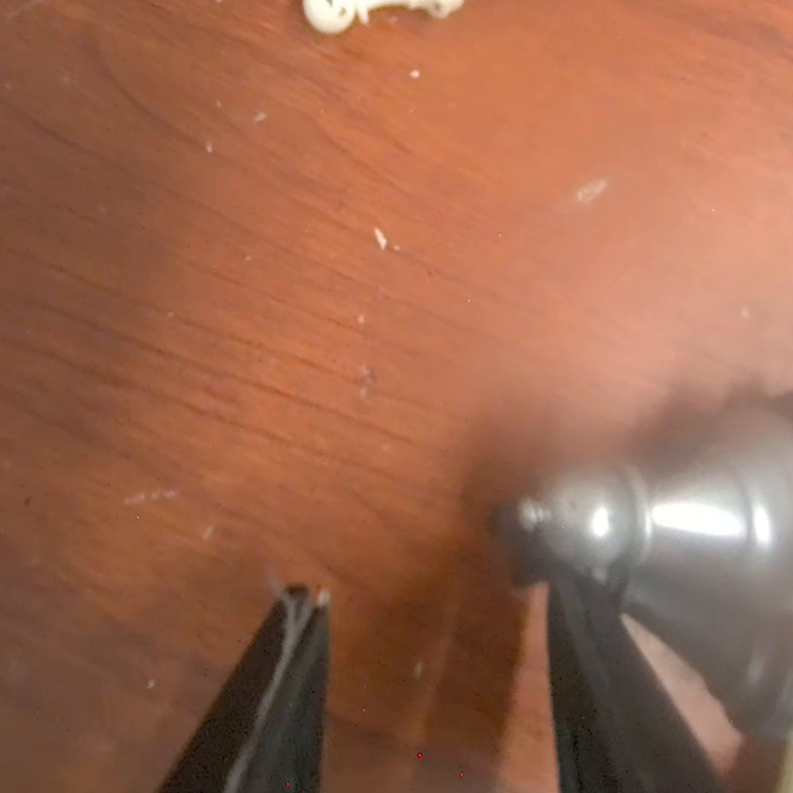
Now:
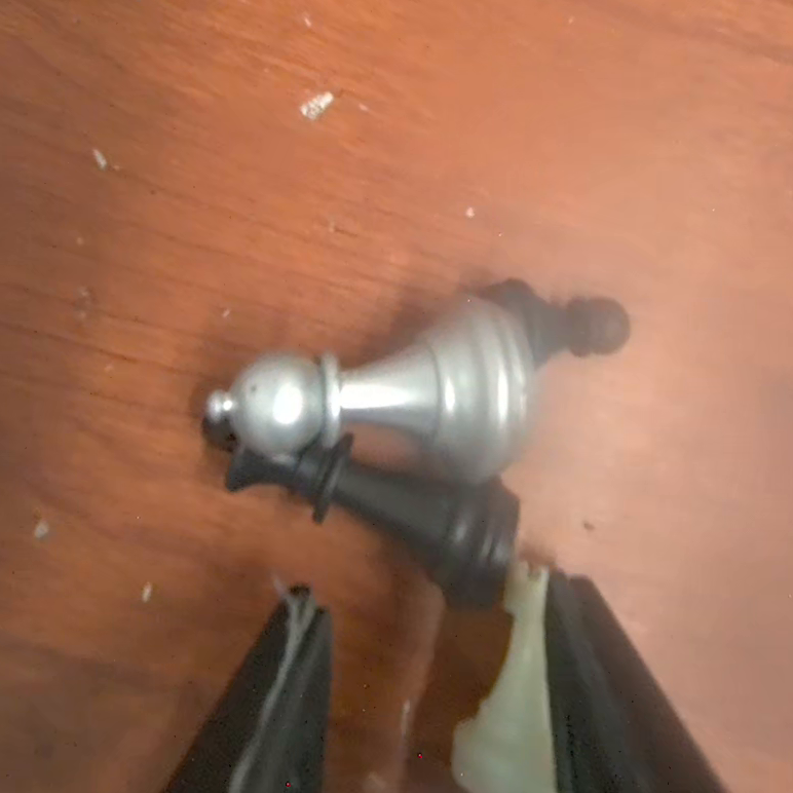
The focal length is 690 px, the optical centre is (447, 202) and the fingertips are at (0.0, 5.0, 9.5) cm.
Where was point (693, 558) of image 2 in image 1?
out of view
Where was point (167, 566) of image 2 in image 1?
[437, 645]
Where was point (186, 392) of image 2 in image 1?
[458, 476]
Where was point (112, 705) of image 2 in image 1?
[389, 773]
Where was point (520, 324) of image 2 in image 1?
out of view
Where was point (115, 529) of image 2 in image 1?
[390, 604]
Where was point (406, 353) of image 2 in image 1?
[704, 473]
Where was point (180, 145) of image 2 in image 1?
[456, 227]
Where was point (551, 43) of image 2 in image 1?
out of view
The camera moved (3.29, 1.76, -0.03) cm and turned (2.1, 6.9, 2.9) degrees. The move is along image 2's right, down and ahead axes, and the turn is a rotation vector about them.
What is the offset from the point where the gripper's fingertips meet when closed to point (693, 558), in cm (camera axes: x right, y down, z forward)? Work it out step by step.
In image 1: out of view, so can't triangulate
Estimated depth ≈ 11.7 cm
Right of the camera ≈ 4.2 cm
Down from the camera ≈ 5.7 cm
Offset = (right, down, depth) − fingertips = (4.2, 5.7, 11.7) − (0.0, 5.0, 9.5) = (4.2, 0.7, 2.2) cm
Is that point where the fingertips would close? no
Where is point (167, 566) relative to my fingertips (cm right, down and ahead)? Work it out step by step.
In image 1: (437, 645)
Lens distortion: small
Corrected for the turn = (437, 645) rotated by (-2.1, -6.9, -2.9) degrees = (376, 687)
Parallax in x = 376 − 167 = 209 px
Pixels from centre = 376 − 447 = -71 px
Depth = (focal length × move right − pixels from centre × move ahead) / parallax = (690 × 3.29 − (-71) × (-0.03)) / 209 = (2270.1 − 2.13) / 209 = 2267.97 / 209 = 10.9 cm
Right of the camera ≈ -4.4 cm
Down from the camera ≈ 5.4 cm
Offset = (right, down, depth) − fingertips = (-4.4, 5.4, 10.9) − (0.0, 5.0, 9.5) = (-4.4, 0.4, 1.4) cm
Is that point where the fingertips would close? maybe
